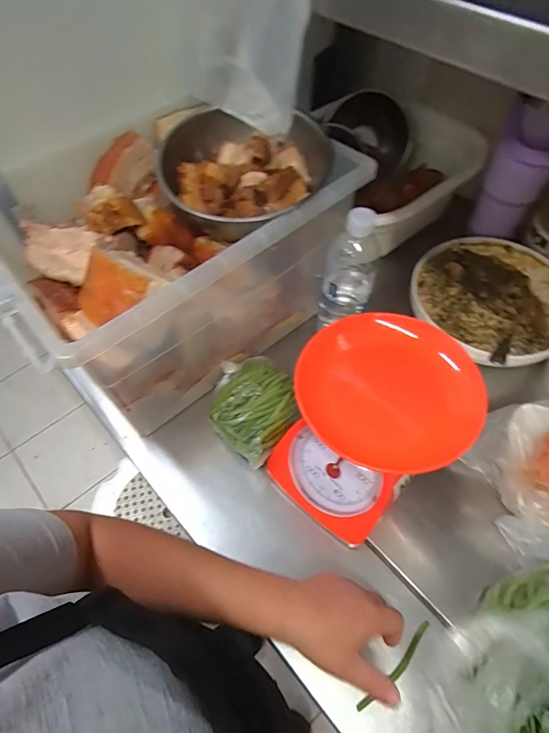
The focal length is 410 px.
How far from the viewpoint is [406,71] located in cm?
82.1

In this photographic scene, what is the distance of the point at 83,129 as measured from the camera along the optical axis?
580mm

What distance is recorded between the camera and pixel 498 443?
46.2 centimetres

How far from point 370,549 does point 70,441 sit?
1.246 meters

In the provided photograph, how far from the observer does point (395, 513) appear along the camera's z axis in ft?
2.295

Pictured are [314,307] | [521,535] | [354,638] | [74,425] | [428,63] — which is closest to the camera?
[354,638]

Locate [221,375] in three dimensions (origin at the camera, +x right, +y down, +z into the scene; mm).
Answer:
(-69, 14, 528)

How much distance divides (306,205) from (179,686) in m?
0.413

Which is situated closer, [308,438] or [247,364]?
[308,438]

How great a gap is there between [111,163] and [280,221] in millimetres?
260

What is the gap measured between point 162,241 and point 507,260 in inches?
20.18

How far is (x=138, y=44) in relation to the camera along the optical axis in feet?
1.876

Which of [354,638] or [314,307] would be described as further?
[314,307]

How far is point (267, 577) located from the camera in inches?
13.11

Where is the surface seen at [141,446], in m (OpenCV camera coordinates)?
(-0.171, 0.105, 0.510)

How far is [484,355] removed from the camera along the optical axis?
535 mm

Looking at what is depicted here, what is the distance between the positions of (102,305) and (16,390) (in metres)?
1.408

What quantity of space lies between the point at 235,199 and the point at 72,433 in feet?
3.957

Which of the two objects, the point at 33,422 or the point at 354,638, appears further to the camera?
the point at 33,422

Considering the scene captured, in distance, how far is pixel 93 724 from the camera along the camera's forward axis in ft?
0.532

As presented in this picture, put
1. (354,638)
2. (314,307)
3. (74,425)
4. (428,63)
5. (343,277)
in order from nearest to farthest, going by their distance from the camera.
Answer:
1. (354,638)
2. (343,277)
3. (314,307)
4. (428,63)
5. (74,425)

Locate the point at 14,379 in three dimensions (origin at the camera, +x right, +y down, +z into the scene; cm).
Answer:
(-100.6, 5.6, 155.4)

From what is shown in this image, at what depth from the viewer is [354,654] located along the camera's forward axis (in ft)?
1.014
